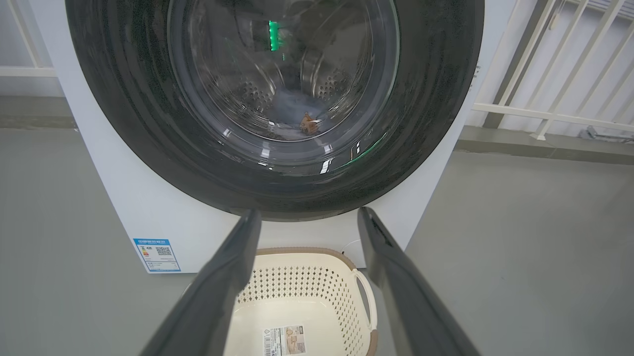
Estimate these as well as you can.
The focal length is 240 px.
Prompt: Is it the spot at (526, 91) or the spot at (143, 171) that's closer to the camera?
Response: spot at (143, 171)

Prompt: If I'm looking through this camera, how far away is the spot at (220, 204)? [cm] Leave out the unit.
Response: 37.5

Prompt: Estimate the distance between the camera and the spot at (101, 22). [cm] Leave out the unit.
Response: 23.2

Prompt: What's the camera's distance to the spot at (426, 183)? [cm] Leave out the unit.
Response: 44.3

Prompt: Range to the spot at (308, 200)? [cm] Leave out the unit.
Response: 38.7

